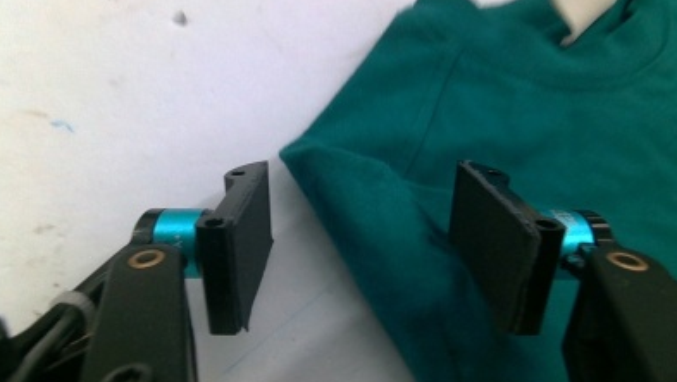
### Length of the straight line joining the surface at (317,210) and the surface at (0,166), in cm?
9.5 cm

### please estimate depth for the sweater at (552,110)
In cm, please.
12.5 cm

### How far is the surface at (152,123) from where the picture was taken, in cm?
12.0 cm

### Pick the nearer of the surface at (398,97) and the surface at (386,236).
the surface at (386,236)

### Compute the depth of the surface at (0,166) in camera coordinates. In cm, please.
10.7 cm

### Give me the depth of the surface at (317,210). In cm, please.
10.2 cm

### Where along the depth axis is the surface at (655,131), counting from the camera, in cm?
13.0 cm

